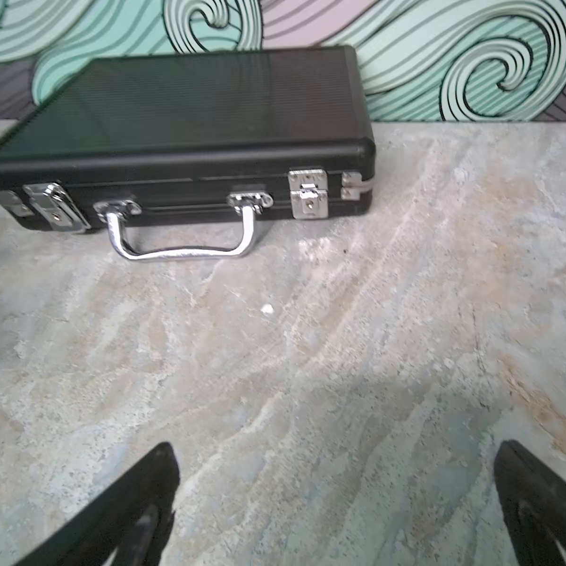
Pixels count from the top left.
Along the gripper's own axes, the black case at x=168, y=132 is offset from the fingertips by 12.8 cm left, 7.3 cm up and 20.5 cm forward.
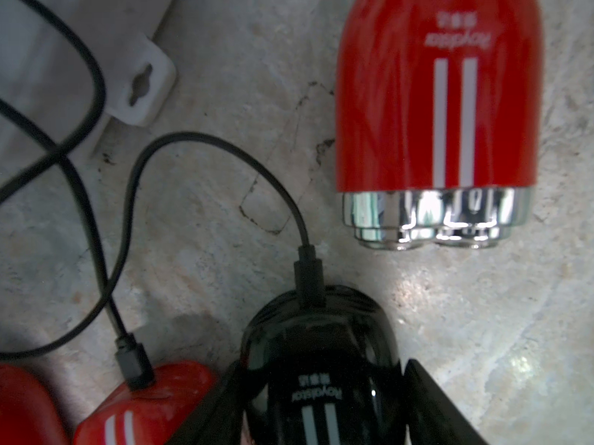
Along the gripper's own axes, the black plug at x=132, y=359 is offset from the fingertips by 7.0 cm left, 0.7 cm up and 0.2 cm back.
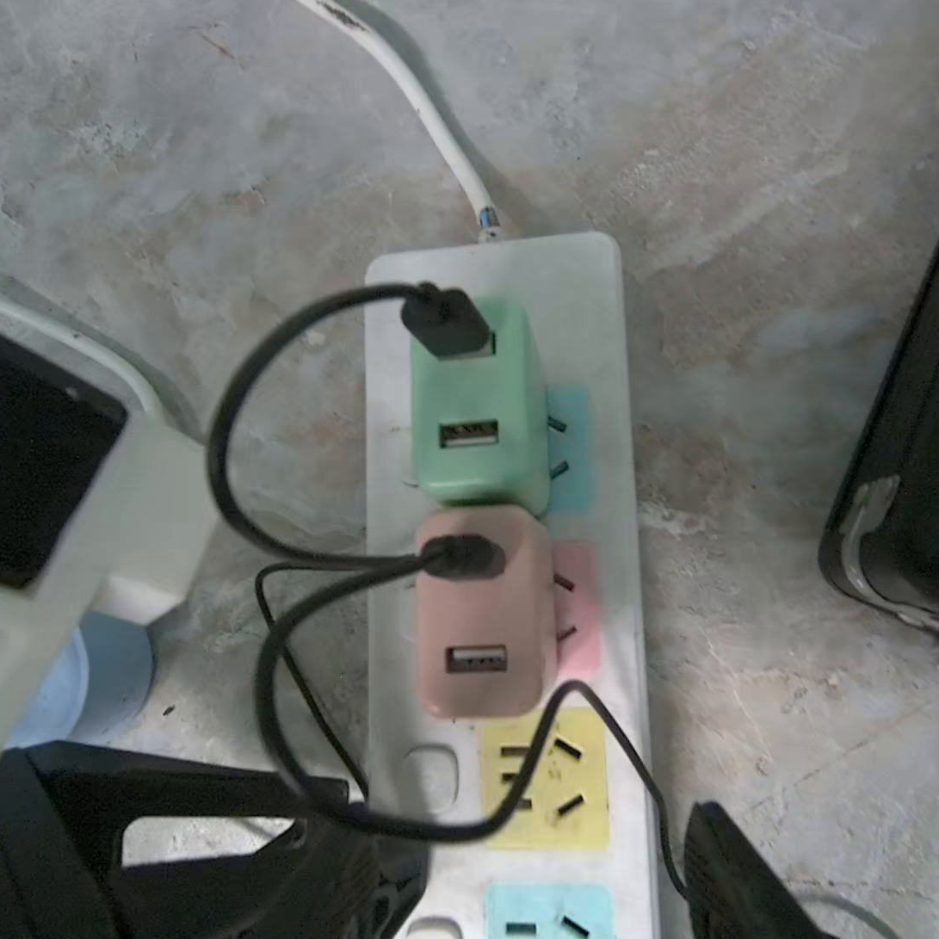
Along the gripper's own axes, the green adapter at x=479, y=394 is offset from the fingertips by 0.9 cm left, 5.4 cm up and 5.4 cm forward.
